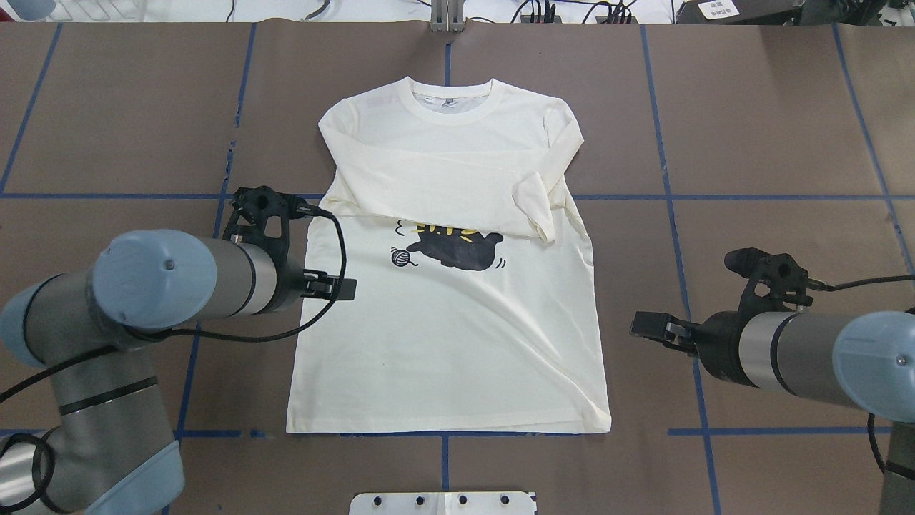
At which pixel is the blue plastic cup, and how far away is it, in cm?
(27, 10), 107.5 cm
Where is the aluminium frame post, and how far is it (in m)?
(447, 16), 0.989 m
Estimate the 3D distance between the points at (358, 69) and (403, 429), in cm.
68.6
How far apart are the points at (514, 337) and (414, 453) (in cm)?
23.1
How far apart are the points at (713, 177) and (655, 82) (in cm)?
22.5
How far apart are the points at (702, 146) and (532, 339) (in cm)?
49.8
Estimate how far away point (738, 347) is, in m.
0.479
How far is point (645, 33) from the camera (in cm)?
103.7
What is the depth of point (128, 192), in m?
0.893
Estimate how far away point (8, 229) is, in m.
0.863
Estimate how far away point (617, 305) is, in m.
0.828
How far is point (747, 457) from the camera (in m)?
0.755
